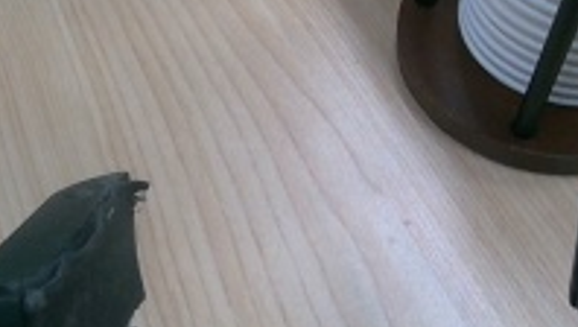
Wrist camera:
**Can you estimate how far the point at column 94, row 54 is from the point at column 272, row 261 in m?**
About 0.115 m apart.

**Can you estimate how far the point at column 488, row 325 is from the point at column 529, row 281 in m?**
About 0.019 m apart.

**Can you estimate how far the point at column 322, row 36 is from the point at column 191, row 252 in m?**
About 0.098 m apart.

